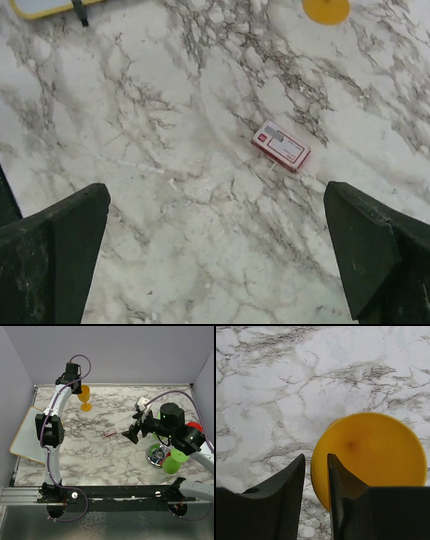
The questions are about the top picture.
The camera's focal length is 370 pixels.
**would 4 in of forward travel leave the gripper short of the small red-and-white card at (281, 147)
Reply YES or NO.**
YES

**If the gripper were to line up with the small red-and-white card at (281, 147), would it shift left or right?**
right

